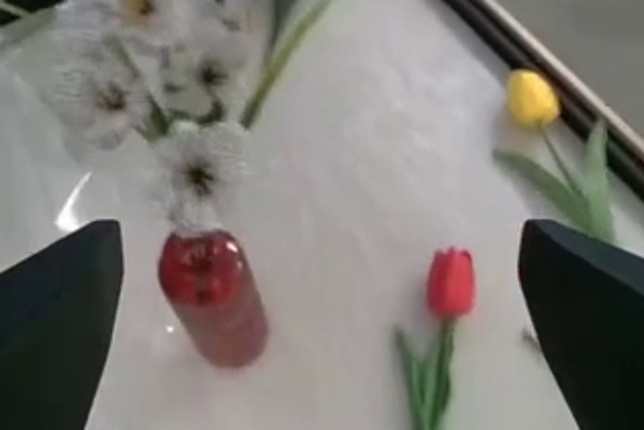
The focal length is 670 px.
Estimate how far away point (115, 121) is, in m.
0.21
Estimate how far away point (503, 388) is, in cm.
43.1
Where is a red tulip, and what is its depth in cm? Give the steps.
Pixel: (452, 261)
Edges: (451, 248), (451, 318)
Size in pixels = 318 − 248 = 70 px
Real size ≈ 4.6 cm
Distance from the camera = focal length × real size / size in pixels = 670 × 4.6 / 70 = 44.0 cm
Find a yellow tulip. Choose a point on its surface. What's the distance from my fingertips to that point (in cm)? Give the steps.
Where the fingertips would meet: pixel (339, 255), depth ≈ 10.9 cm
Yellow tulip: pixel (530, 95), depth ≈ 52.5 cm
Ahead = object depth − fingertip depth = 52.5 − 10.9 = 41.6 cm
Right of the fingertips ≈ 19.2 cm
Down from the fingertips ≈ -5.5 cm
Total distance = √(ahead² + right² + down²) = √(41.6² + 19.2² + (-5.5)²) = 46.1 cm
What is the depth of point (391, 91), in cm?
58.3
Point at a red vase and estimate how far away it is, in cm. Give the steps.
Pixel: (207, 281)
Edges: (176, 310), (255, 283)
Size in pixels = √((255 − 176)² + (310 − 283)²) = 83 px
Real size ≈ 5.0 cm
Distance from the camera = focal length × real size / size in pixels = 670 × 5.0 / 83 = 40.4 cm
